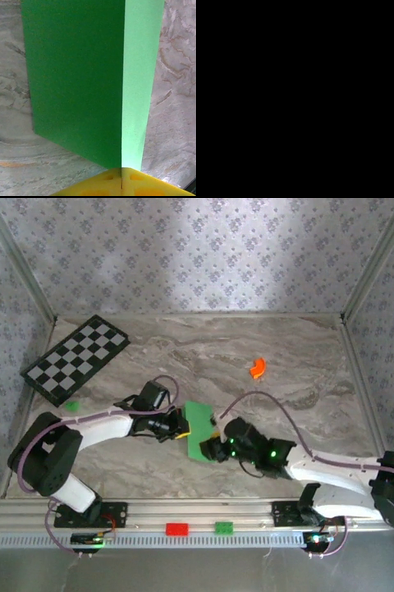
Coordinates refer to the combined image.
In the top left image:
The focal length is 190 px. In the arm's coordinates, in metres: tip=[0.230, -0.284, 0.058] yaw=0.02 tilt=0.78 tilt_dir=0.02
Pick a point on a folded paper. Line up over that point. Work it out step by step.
Folded paper: pixel (77, 77)
Spot straight below the gripper: (71, 140)
Error right in the image ≈ -0.009 m, ignoring height (the point only appears right of the landing spot because of the viewpoint)
Error up in the image ≈ 0.049 m
Image right, in the arm's axes = (cos(yaw), sin(yaw)) = (cos(0.02), sin(0.02)) = (1.000, 0.020)
Image up, in the arm's axes = (-sin(yaw), cos(yaw)) = (-0.020, 1.000)
Move = error right * image right + error up * image up = -0.009 * (1.000, 0.020) + 0.049 * (-0.020, 1.000) = (-0.010, 0.049) m
Target = tip + move = (0.230, -0.284) + (-0.010, 0.049) = (0.220, -0.235) m
Distance to move = sqrt((-0.010)^2 + 0.049^2) = 0.050 m
Lined up to begin with (within 0.02 m)? 0.050 >= 0.02, so no
